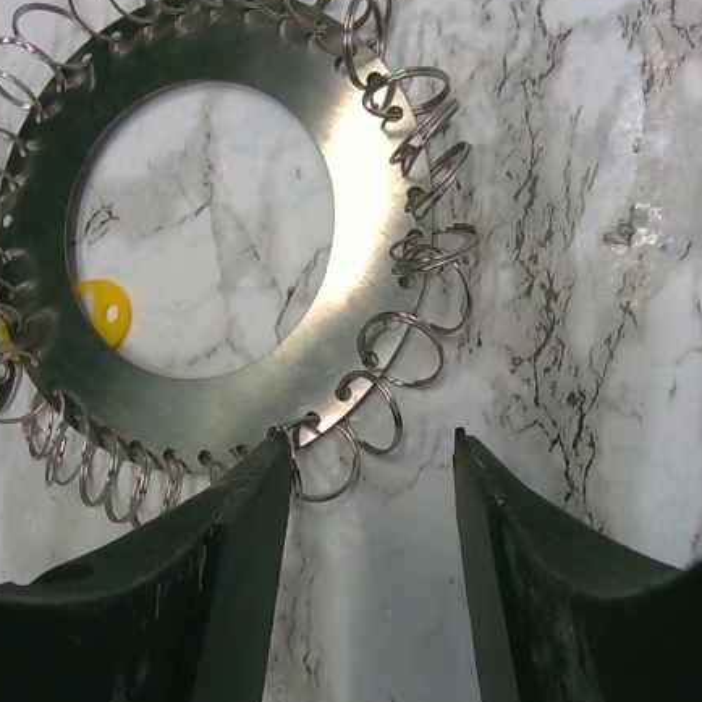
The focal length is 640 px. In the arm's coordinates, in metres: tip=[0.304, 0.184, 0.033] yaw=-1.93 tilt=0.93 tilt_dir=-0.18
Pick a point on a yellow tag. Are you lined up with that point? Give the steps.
Yellow tag: pixel (109, 298)
Where the gripper would land if lowered vertically: (390, 444)
Error right in the image ≈ -0.088 m
Error up in the image ≈ 0.043 m
Image right, in the arm's axes = (cos(yaw), sin(yaw)) = (cos(-1.93), sin(-1.93)) = (-0.352, -0.936)
Image up, in the arm's axes = (-sin(yaw), cos(yaw)) = (0.936, -0.352)
Move = error right × image right + error up × image up = -0.088 × (-0.352, -0.936) + 0.043 × (0.936, -0.352) = (0.071, 0.067) m
New position = tip + move = (0.304, 0.184) + (0.071, 0.067) = (0.375, 0.251) m
Distance to move = √(0.071² + 0.067²) = 0.098 m
Lined up (within 0.02 m)? 0.098 ≥ 0.02, so no
